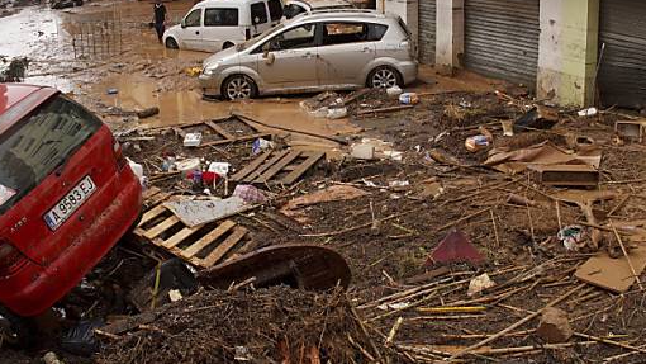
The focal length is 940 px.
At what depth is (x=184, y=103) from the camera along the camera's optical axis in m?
18.3

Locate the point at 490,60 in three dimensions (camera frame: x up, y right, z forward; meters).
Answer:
(2.43, 3.34, 19.03)

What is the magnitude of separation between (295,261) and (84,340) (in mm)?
1757

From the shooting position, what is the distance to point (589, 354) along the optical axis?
22.7 feet

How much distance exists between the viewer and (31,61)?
1041 inches

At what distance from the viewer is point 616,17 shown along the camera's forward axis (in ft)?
49.9

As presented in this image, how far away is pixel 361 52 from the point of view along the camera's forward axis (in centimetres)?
1718

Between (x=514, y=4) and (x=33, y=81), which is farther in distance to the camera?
(x=33, y=81)

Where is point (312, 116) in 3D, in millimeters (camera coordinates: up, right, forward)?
(1127, -193, 16071)

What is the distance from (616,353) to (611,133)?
23.3 feet

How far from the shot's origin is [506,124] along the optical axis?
44.6ft

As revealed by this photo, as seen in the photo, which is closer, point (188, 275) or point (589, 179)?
point (188, 275)

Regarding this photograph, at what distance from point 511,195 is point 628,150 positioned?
9.40 ft

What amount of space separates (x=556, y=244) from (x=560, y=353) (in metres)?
2.28

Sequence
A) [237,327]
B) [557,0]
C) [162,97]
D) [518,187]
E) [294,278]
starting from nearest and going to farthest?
[237,327]
[294,278]
[518,187]
[557,0]
[162,97]

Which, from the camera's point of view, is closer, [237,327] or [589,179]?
[237,327]

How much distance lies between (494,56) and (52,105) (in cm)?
1258

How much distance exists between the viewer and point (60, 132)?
7586 millimetres

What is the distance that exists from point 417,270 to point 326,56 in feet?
30.0

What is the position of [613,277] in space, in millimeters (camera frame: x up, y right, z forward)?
(-801, 2441, 8072)

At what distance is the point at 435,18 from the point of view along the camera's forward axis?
20.6 m

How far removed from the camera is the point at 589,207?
9699 mm

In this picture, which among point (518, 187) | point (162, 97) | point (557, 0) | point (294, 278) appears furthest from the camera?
point (162, 97)
